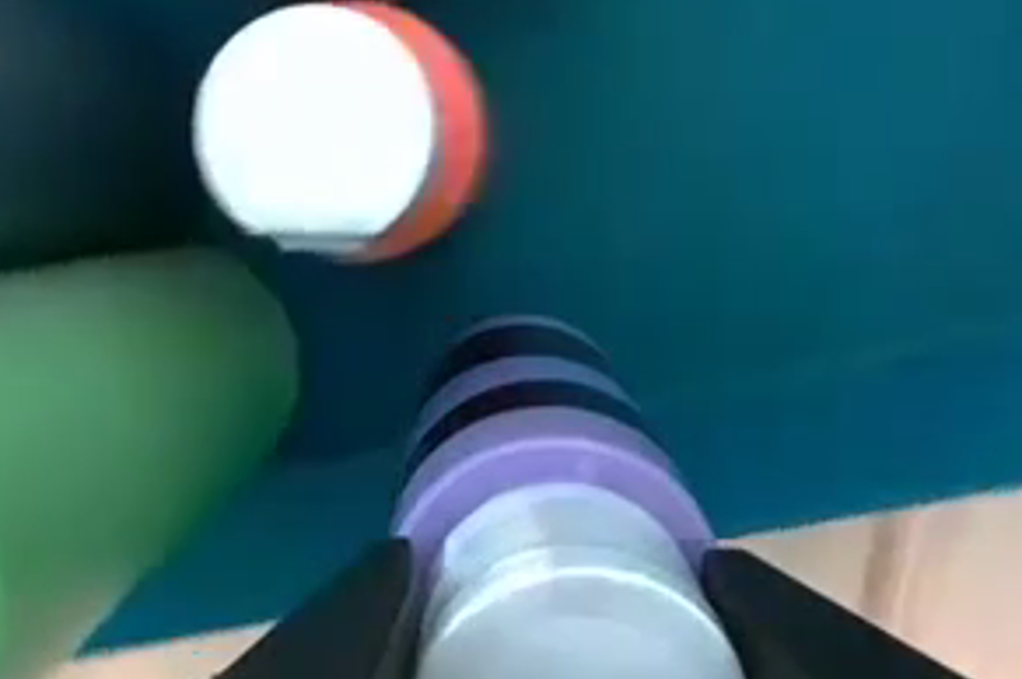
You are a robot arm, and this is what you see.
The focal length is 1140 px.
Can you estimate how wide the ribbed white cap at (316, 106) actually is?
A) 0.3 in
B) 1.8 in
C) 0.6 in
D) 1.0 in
D

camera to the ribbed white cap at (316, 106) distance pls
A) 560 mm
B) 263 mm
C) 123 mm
C

